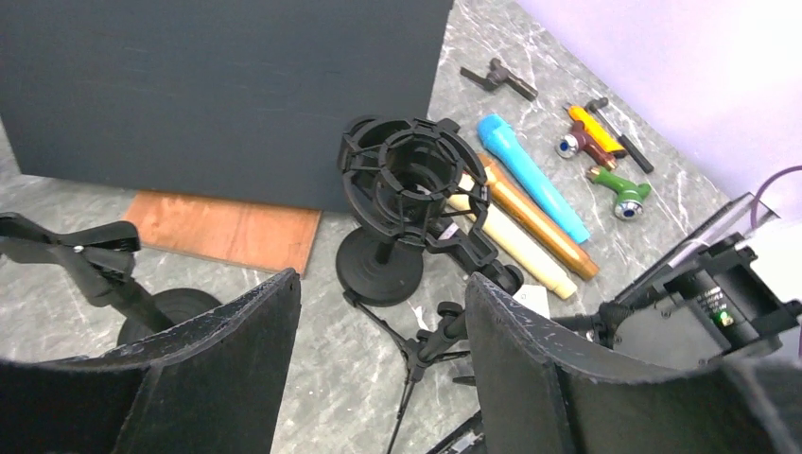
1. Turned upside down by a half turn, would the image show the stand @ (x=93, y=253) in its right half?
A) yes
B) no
A)
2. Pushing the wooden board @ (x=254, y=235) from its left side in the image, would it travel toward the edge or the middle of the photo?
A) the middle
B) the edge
A)
